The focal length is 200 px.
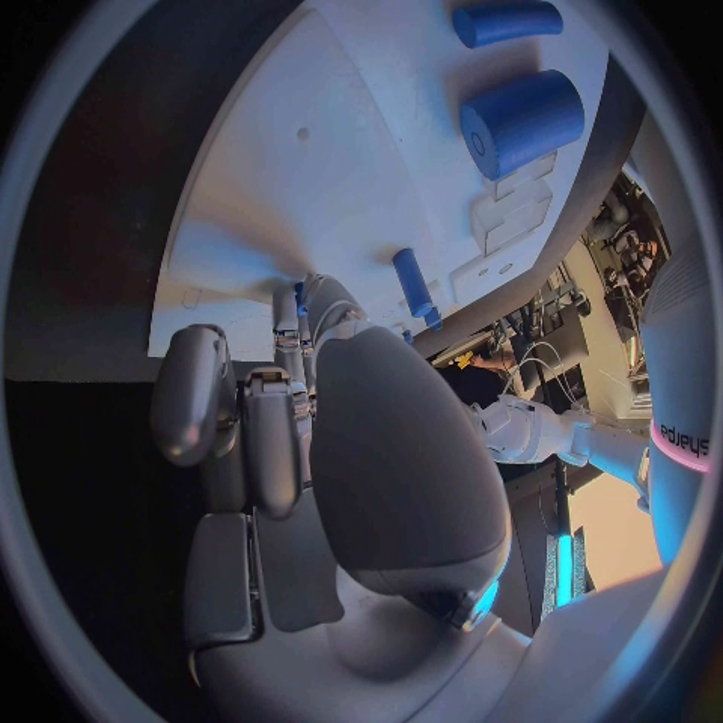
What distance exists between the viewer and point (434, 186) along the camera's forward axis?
0.334 ft

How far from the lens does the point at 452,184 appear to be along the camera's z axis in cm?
10.3

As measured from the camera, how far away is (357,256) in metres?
0.14

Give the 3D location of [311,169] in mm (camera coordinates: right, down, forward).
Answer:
(-21, -70, 76)

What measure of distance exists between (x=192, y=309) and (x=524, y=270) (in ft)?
1.51

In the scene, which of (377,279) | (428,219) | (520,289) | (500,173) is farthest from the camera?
(520,289)

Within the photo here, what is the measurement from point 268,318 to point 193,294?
7.0cm

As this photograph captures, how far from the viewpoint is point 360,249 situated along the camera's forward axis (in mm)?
136

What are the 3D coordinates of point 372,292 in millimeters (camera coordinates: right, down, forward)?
(16, -53, 194)

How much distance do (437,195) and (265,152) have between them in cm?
10.3

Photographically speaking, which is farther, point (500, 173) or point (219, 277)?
point (219, 277)

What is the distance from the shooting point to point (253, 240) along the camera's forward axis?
0.10 m

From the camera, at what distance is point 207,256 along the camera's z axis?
8.9 centimetres

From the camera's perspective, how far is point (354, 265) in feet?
0.49

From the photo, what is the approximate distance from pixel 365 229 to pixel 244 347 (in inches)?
6.00

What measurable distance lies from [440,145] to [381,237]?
0.06m

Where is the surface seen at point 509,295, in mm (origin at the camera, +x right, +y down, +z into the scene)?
(376, -127, 404)

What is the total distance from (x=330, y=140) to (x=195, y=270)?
0.305 ft

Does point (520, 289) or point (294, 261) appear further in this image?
point (520, 289)

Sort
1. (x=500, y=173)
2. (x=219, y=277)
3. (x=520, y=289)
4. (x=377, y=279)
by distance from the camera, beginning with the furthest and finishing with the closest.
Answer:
(x=520, y=289) → (x=377, y=279) → (x=219, y=277) → (x=500, y=173)

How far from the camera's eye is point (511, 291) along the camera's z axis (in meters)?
0.38

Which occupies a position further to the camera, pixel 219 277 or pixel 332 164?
pixel 219 277

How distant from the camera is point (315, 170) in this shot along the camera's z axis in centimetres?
7.7
